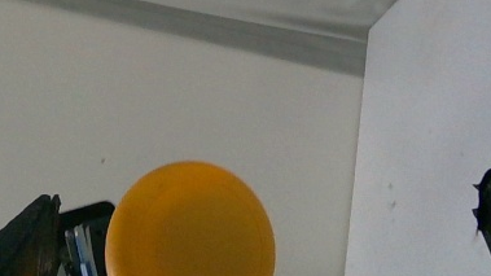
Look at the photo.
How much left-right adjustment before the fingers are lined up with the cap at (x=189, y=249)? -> Left: 11 mm
